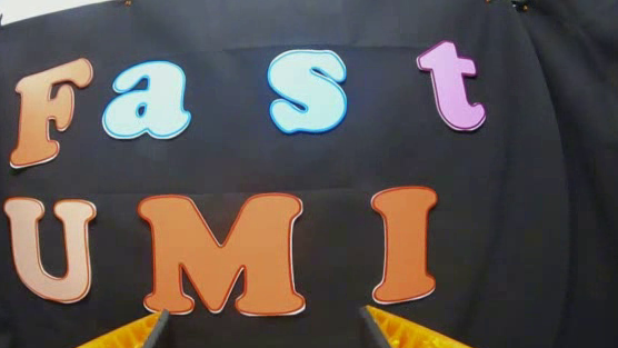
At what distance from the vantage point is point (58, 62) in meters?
0.774

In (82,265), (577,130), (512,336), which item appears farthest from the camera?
(577,130)

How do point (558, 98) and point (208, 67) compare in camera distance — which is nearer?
point (208, 67)

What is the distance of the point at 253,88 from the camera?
0.800m

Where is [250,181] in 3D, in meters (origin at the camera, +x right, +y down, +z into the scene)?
(-0.122, 0.019, 0.758)

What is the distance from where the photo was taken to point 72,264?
68.3 centimetres

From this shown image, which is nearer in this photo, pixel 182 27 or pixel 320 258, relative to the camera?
pixel 320 258

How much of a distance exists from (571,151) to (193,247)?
1043mm

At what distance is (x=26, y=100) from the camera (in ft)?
2.439

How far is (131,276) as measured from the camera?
694 mm

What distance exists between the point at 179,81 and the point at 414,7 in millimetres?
688

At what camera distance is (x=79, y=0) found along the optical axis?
3.297 ft

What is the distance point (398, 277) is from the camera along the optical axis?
0.753m

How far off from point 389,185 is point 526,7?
3.117 feet

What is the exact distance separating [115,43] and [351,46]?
0.616m

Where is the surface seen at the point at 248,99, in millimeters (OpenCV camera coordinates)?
(-134, -192, 794)

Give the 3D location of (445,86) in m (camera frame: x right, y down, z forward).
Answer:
(0.350, -0.250, 0.856)

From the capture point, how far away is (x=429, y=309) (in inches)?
29.51

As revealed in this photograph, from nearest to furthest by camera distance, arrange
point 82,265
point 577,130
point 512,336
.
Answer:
point 82,265
point 512,336
point 577,130

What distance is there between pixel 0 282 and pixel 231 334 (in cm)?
63.5

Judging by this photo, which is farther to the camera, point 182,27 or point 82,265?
point 182,27

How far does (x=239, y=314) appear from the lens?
70.1 centimetres

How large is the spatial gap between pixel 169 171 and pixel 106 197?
165mm
